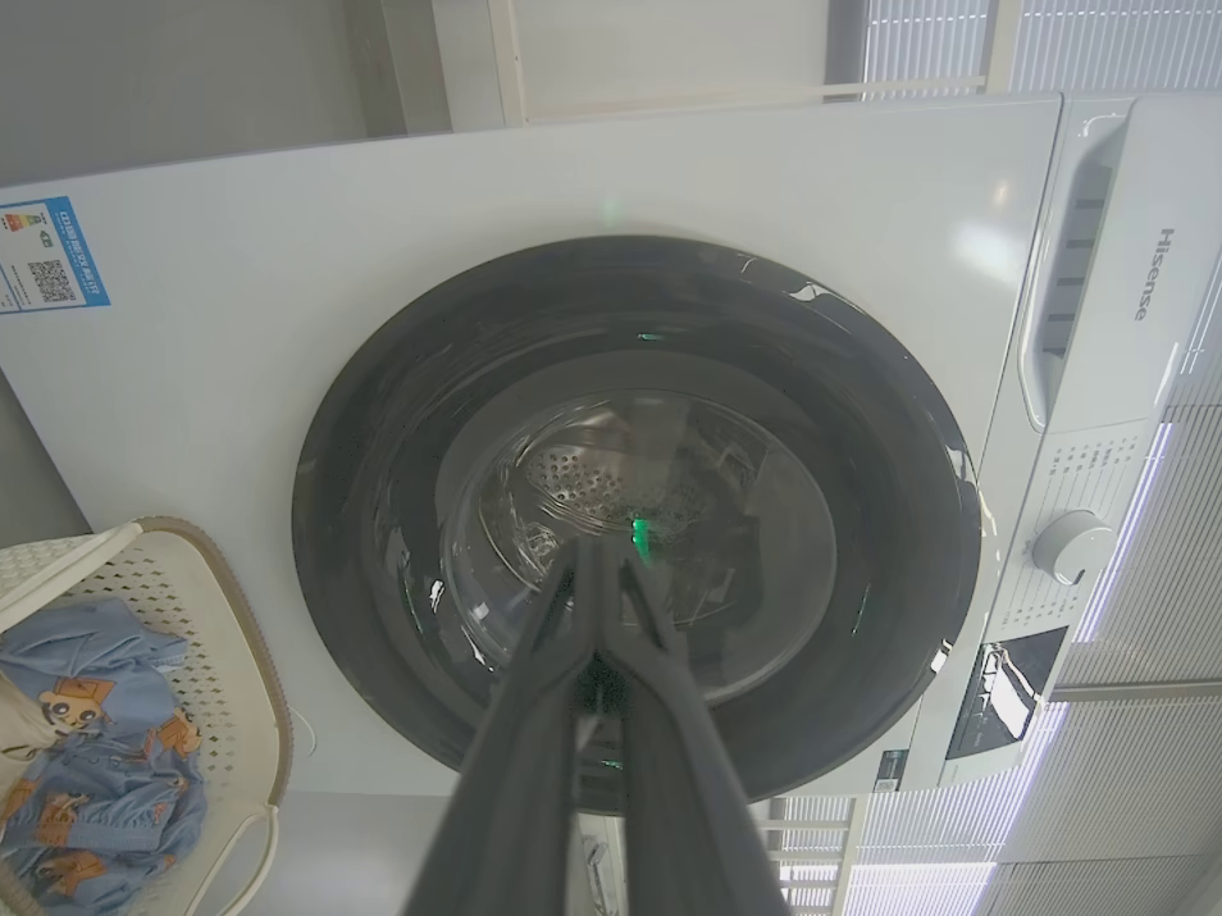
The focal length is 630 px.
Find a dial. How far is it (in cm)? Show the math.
Pixel: (1068, 546)
Opposite edges: (1054, 577), (1094, 516)
Size in the image = sqrt((1094 - 1054)^2 + (577 - 516)^2) = 73 px
Physical size ≈ 5.2 cm
Distance = focal length * physical size / size in the image = 630 * 5.2 / 73 = 44.9 cm
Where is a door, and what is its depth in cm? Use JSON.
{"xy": [633, 506], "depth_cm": 50.1}
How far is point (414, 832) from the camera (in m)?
1.140
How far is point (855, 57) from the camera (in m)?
1.124
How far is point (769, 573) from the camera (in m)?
0.501
